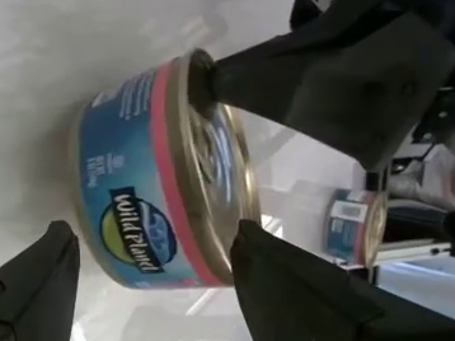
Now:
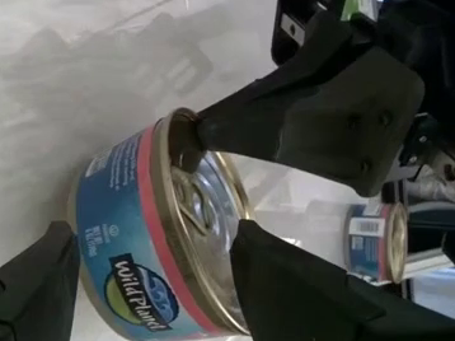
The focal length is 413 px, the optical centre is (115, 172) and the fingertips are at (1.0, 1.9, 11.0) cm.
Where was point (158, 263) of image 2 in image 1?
[163, 199]
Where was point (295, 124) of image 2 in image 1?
[311, 86]
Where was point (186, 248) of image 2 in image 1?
[194, 187]
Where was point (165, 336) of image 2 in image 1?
[156, 280]
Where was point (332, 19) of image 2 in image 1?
out of view
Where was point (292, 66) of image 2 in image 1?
[317, 26]
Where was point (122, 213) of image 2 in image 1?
[130, 144]
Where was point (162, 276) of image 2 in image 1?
[164, 213]
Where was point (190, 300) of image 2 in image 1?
[190, 242]
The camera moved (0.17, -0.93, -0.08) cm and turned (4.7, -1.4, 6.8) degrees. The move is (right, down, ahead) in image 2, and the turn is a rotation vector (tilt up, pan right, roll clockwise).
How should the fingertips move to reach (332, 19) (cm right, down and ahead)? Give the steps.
In image 1: out of view, so can't triangulate
Estimated depth ≈ 17.7 cm
Right of the camera = (x - centre x) × depth / focal length = (332 - 115) × 17.7 / 413 = 9.3 cm
Down from the camera = (y - centre y) × depth / focal length = (19 - 172) × 17.7 / 413 = -6.6 cm
From the fingertips = (right, down, depth) - fingertips = (9.3, -6.6, 17.7) - (1.0, 1.9, 11.0) = (8.3, -8.5, 6.7) cm
Between the fingers? no
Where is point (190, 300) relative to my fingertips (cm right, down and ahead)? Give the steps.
In image 1: (190, 242)
Lens distortion: small
With the camera's turn undone = (190, 242) rotated by (-4.7, 1.4, -6.8) degrees = (212, 268)
Parallax in y = 268 - 300 = -32 px
Pixels from centre = 268 - 172 = 96 px
Depth = (focal length × move down - pixels from centre × move ahead) / parallax = (413 × (-0.93) - 96 × (-0.08)) / (-32) = (-384.09 - (-7.68)) / (-32) = -376.41 / (-32) = 11.8 cm
Right of the camera = (x - centre x) × depth / focal length = (190 - 115) × 11.8 / 413 = 2.1 cm
Down from the camera = (y - centre y) × depth / focal length = (300 - 172) × 11.8 / 413 = 3.7 cm
From the fingertips = (right, down, depth) - fingertips = (2.1, 3.7, 11.8) - (1.0, 1.9, 11.0) = (1.1, 1.8, 0.8) cm
Between the fingers? no
